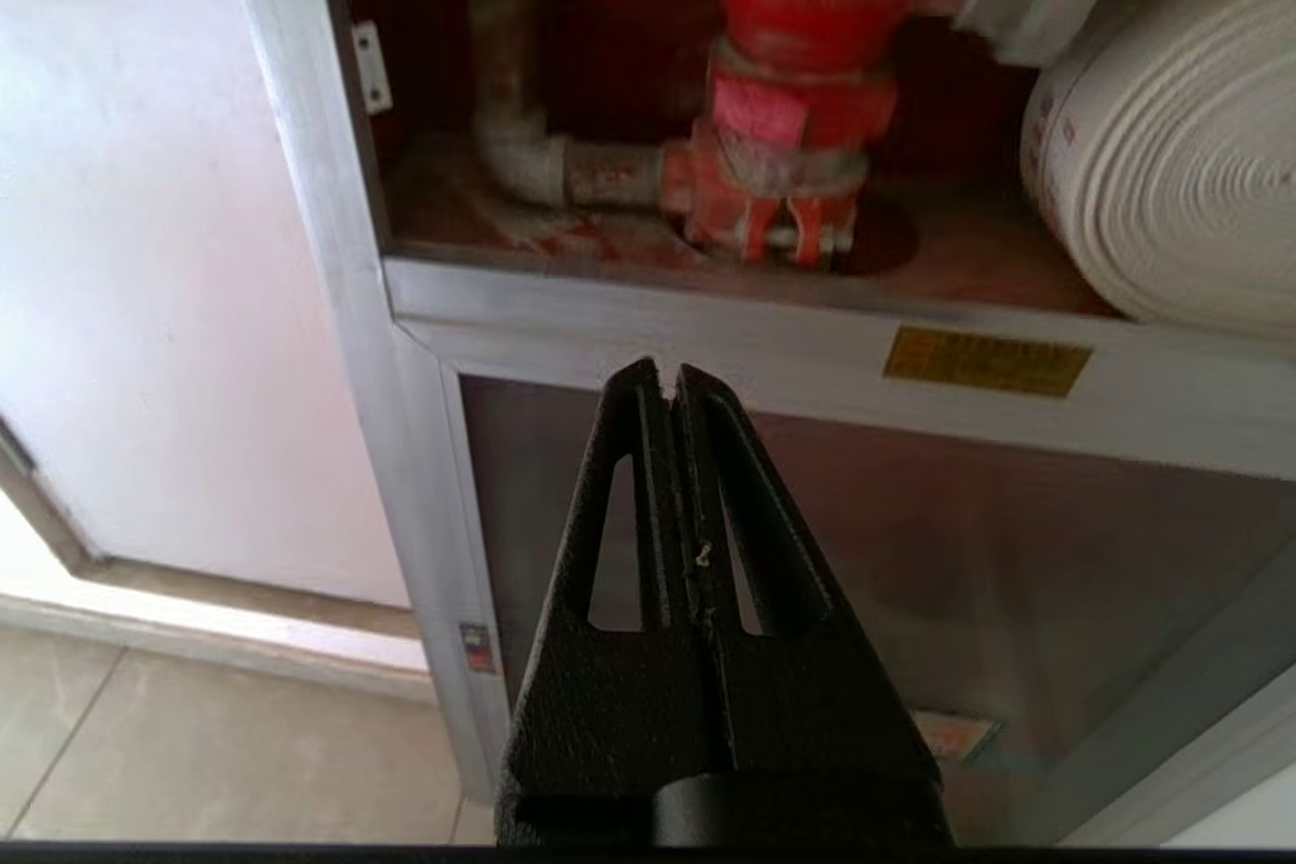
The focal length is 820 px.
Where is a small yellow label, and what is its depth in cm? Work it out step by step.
Position in the image: (987, 360)
Edges: (890, 350), (1081, 374)
Apparent span = √((1081 − 890)² + (374 − 350)²) = 193 px
True span ≈ 9.0 cm
Depth = focal length × true span ÷ apparent span = 820 × 9.0 ÷ 193 = 38.2 cm
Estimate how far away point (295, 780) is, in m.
1.144
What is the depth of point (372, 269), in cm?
41.9
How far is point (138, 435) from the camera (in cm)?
93.5
